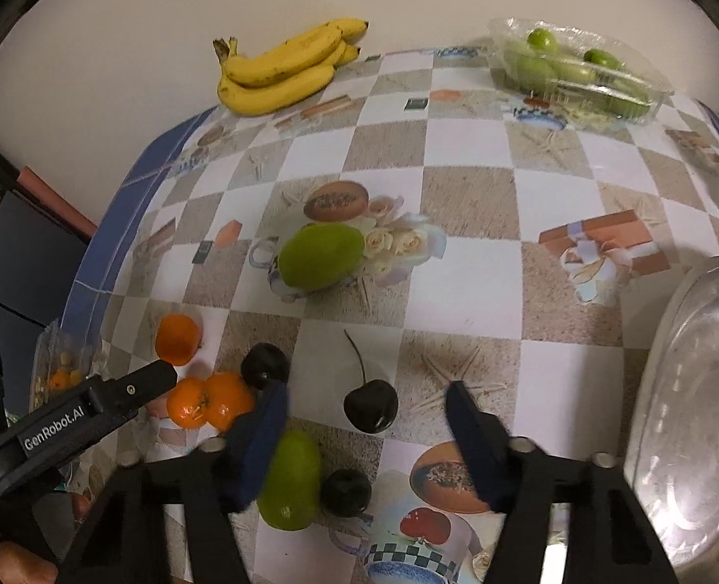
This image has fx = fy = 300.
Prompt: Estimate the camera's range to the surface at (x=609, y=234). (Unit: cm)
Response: 14.2 cm

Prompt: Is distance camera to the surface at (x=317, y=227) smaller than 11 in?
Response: yes

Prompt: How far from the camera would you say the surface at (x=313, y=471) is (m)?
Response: 0.127 m

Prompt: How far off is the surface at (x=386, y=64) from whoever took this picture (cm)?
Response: 30.1 cm

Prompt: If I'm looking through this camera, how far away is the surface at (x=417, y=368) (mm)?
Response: 153 mm

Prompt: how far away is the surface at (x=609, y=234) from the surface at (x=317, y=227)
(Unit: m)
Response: 0.187 m

